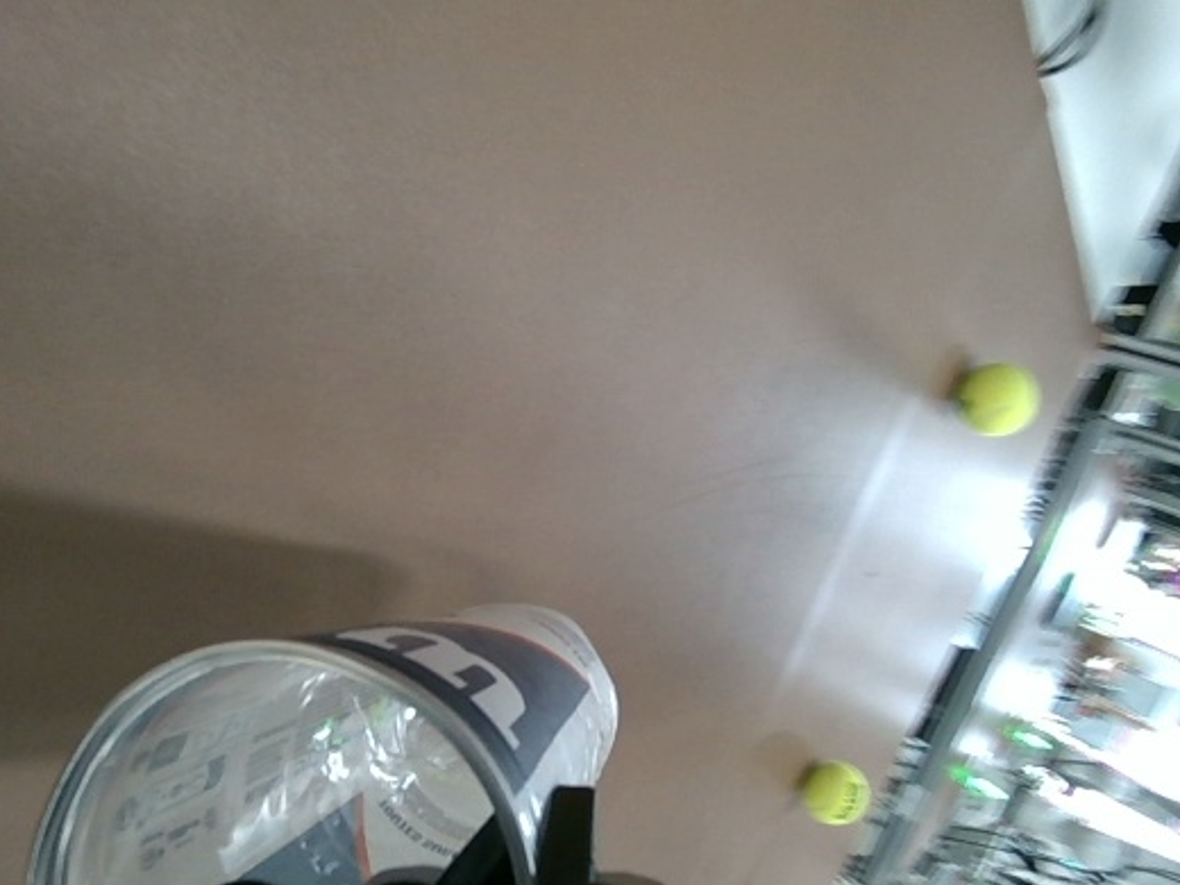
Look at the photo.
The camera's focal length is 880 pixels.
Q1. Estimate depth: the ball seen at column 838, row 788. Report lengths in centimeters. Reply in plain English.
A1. Maybe 93.1 centimetres.

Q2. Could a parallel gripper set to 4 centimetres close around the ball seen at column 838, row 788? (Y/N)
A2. N

